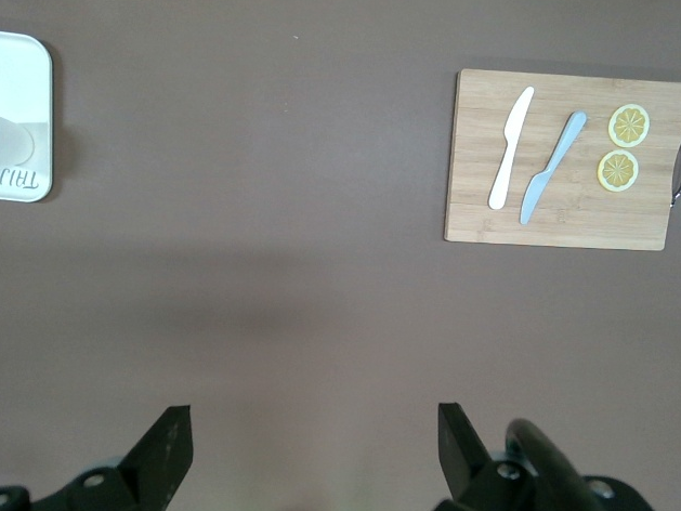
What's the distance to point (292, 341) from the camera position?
Roughly 63.5 cm.
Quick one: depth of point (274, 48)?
Roughly 57.6 cm.
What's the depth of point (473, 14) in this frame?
Roughly 57.8 cm.
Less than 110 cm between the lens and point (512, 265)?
Yep.
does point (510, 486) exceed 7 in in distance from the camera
Nope.
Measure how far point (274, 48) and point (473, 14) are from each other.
Roughly 28.0 cm.
